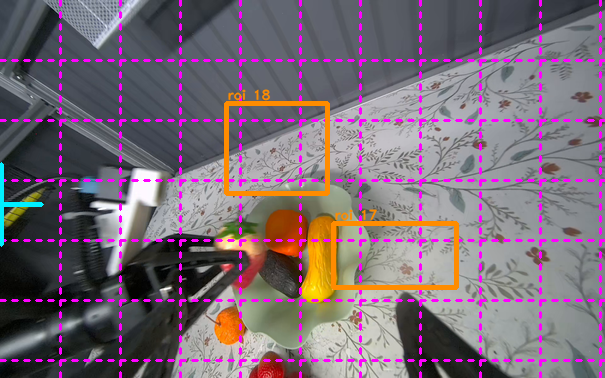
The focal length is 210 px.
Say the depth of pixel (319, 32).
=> approximately 40.9 centimeters
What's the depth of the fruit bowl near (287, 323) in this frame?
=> approximately 28.3 centimeters
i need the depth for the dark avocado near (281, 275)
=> approximately 31.8 centimeters
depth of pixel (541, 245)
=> approximately 22.7 centimeters
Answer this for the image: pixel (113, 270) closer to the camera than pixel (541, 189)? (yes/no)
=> yes
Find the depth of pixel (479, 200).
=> approximately 27.6 centimeters
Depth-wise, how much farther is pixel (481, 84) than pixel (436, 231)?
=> approximately 6.6 centimeters
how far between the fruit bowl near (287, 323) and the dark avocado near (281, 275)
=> approximately 6.0 centimeters
